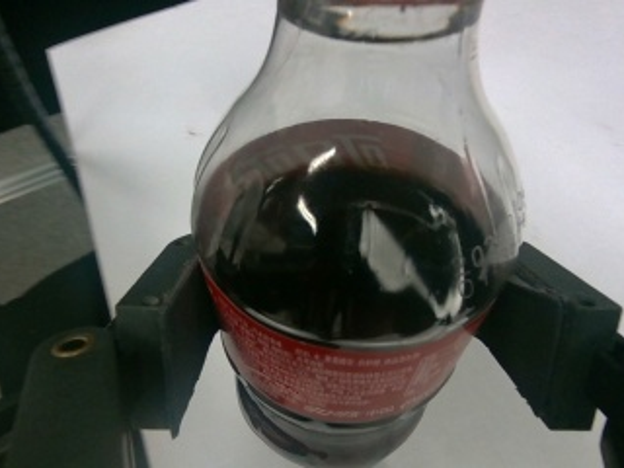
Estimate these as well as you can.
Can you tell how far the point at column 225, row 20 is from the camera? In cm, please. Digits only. 39
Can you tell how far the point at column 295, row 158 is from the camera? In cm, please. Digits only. 7
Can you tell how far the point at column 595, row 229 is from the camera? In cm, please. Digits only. 22
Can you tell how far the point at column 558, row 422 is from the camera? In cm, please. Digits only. 8
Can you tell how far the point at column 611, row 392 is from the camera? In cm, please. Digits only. 7
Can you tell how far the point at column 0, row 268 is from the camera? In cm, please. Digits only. 112
